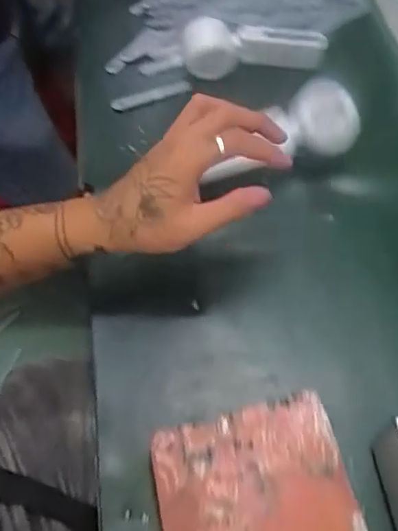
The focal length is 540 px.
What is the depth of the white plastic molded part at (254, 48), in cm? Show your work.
Edges: (181, 46), (327, 46)
Physical size ≈ 17.6 cm
Apparent size = 327 − 181 = 146 px
Depth = focal length × physical size ÷ apparent size = 540 × 17.6 ÷ 146 = 65.1 cm
